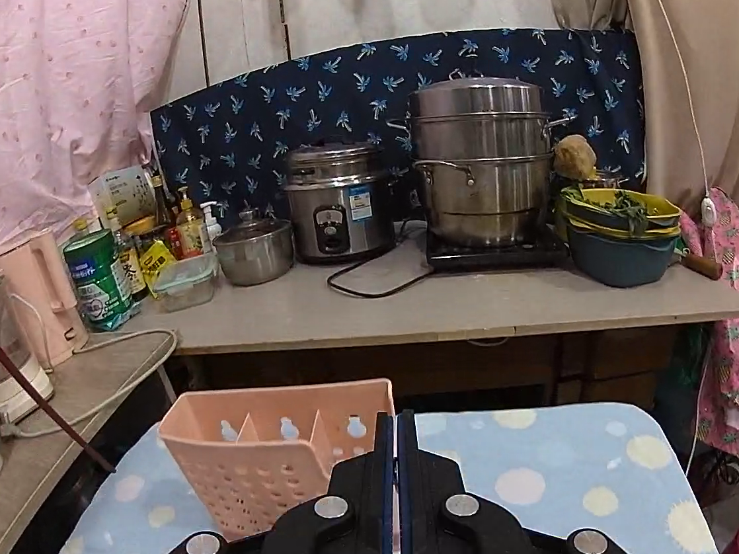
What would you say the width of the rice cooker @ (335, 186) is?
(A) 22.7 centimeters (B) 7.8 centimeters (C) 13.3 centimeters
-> (A)
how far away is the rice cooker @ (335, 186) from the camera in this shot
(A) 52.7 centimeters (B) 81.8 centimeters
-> (B)
